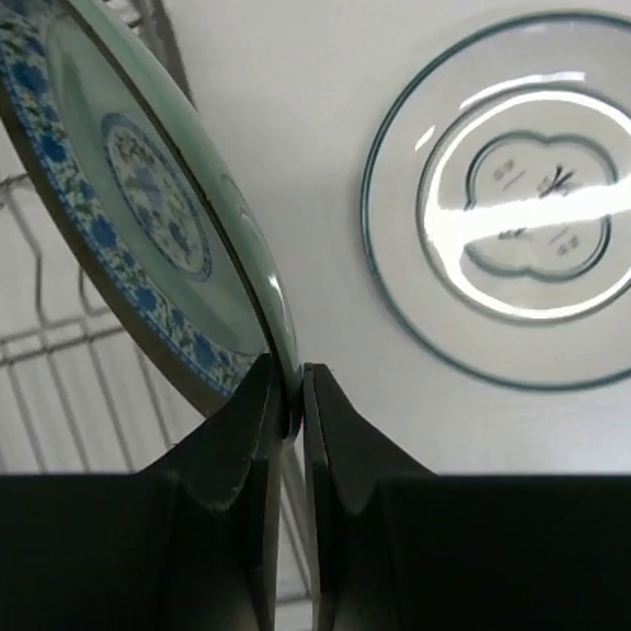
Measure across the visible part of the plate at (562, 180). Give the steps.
True span ≈ 20.9 cm
Edge pixels: (560, 12), (560, 388)
Span in pixels = 388 − 12 = 376 px
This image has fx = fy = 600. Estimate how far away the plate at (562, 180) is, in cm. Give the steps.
Distance = focal length × true span ÷ span in pixels = 600 × 20.9 ÷ 376 = 33.4 cm
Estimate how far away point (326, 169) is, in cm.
35.4
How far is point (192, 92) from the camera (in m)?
0.366
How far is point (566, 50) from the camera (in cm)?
32.3
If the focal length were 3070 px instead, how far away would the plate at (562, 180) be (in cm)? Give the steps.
Distance = focal length × true span ÷ span in pixels = 3070 × 20.9 ÷ 376 = 170.6 cm
